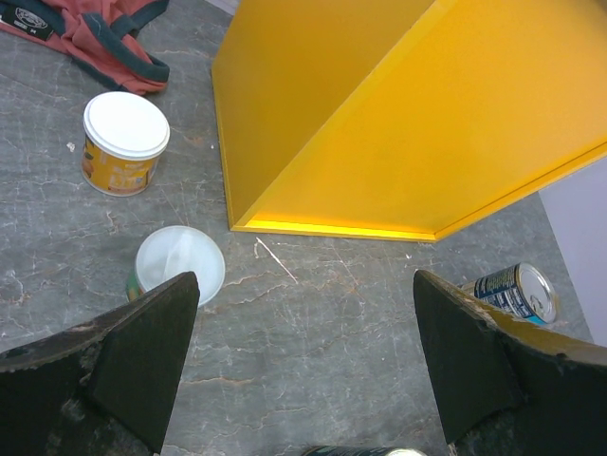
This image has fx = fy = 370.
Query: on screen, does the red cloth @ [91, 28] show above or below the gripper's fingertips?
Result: In the camera image, the red cloth @ [91, 28] is above the gripper's fingertips.
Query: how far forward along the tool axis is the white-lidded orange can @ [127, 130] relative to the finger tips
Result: About 17.7 cm.
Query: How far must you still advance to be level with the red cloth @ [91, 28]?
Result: It's 28.5 cm.
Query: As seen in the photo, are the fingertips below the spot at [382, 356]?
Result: No.
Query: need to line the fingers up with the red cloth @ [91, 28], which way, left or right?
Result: I'm going with left.
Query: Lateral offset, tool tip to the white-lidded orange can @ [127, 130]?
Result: 14.7 cm left, roughly.
